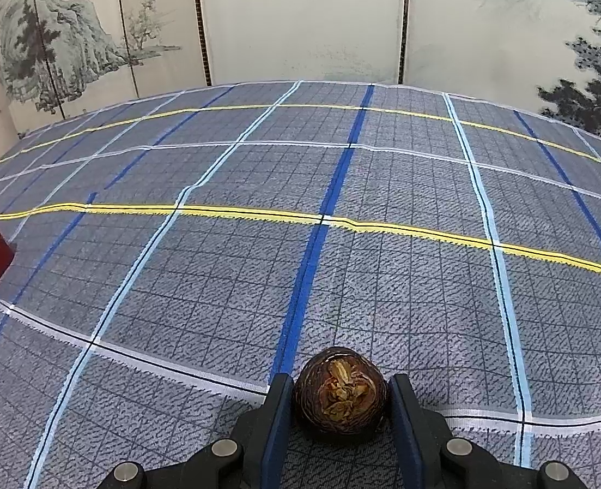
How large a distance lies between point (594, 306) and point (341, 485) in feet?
0.551

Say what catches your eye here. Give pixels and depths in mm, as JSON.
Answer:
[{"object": "dark brown fruit", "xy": [340, 395], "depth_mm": 99}]

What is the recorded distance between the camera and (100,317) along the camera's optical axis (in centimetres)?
16.1

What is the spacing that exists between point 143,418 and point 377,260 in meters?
0.137

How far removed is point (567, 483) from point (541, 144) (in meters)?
0.377

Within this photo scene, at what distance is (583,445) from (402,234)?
0.481ft

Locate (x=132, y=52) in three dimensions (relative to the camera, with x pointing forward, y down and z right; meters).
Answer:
(0.965, -0.719, -0.621)

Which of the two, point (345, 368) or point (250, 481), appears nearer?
point (250, 481)

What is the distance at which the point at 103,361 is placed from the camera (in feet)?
0.456

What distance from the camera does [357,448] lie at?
102 millimetres

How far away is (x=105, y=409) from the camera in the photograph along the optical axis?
12.0 cm

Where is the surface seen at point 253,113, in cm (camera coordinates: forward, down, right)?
(36.5, -15.2, -5.7)

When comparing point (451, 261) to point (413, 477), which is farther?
point (451, 261)

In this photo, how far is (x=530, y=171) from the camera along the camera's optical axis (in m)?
0.246

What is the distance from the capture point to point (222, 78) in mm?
816

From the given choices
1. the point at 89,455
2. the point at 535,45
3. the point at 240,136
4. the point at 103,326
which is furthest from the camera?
the point at 535,45

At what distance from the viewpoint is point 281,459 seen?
0.079 meters

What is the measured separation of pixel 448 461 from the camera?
6.1 cm
